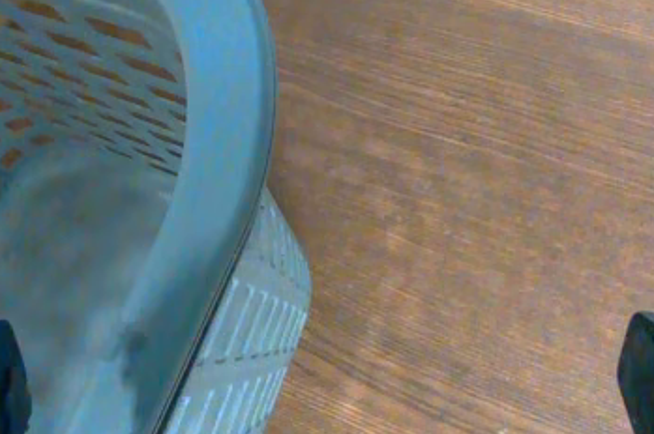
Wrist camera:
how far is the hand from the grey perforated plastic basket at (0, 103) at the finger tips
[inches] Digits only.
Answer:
13.0
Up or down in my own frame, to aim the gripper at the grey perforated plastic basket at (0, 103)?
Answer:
down
